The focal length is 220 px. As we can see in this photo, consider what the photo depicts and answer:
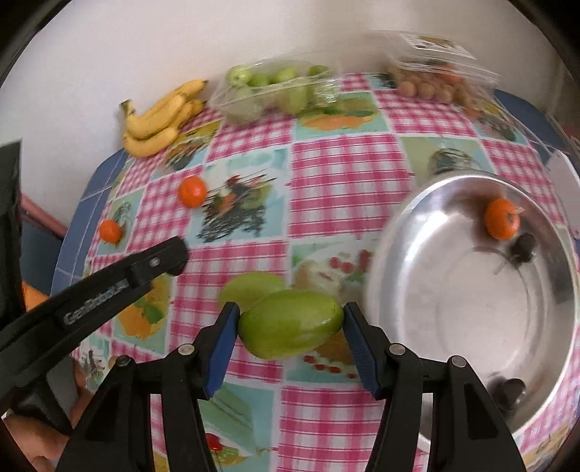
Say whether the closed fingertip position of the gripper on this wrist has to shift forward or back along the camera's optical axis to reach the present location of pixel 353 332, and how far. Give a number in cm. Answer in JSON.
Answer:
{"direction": "back", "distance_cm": 3.6}

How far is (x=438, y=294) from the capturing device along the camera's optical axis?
0.475 feet

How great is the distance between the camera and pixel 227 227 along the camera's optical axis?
0.737ft

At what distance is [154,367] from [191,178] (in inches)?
8.48

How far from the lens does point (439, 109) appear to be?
21.2 centimetres

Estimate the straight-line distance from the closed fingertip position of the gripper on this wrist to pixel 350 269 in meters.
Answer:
0.069

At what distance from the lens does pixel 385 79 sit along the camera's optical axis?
26.7 cm

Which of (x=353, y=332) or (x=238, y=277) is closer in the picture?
(x=353, y=332)

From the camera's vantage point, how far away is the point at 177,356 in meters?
0.068

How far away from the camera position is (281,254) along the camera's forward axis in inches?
7.71

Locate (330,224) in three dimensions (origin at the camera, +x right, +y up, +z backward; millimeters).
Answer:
(37, 22, -194)

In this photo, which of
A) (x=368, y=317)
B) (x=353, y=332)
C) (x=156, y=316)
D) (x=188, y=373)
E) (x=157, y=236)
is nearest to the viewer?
(x=188, y=373)

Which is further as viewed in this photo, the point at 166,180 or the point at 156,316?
the point at 166,180

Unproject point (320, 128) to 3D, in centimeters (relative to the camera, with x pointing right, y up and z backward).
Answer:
(3.9, 14.8, -24.3)

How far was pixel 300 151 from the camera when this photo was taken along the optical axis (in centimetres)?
23.7

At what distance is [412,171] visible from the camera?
0.190 m

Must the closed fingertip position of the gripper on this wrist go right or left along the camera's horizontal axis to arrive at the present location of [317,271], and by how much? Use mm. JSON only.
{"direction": "right", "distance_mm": 22}

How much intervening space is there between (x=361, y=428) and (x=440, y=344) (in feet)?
0.290

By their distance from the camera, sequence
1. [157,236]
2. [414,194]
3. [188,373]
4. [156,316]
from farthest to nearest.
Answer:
1. [157,236]
2. [156,316]
3. [414,194]
4. [188,373]

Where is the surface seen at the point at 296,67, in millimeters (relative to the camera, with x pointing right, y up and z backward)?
(13, 297, -275)

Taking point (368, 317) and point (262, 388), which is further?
point (262, 388)

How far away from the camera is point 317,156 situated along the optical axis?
0.228 metres

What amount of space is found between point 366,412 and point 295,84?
33.7cm

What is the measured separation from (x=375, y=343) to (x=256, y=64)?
0.392 metres

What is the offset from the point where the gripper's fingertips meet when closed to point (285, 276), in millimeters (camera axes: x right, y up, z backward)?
(-4, 13, -58)

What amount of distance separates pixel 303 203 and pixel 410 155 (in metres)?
0.130

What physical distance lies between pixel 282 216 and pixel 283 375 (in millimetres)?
141
